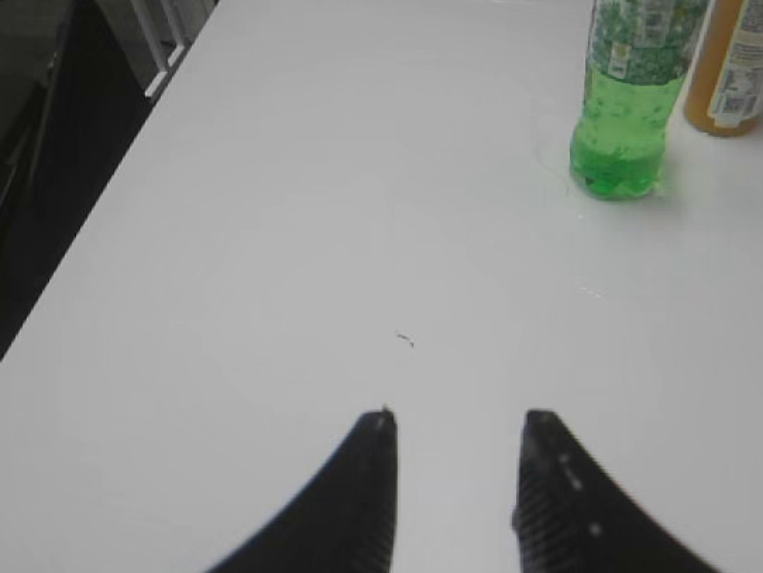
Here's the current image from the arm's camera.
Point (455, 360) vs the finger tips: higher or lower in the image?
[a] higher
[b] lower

a

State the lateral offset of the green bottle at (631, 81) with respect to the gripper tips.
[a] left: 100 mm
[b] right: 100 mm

b

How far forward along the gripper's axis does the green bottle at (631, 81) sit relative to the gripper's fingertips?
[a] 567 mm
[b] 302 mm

b

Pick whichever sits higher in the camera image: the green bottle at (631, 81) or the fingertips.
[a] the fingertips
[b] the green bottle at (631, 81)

b

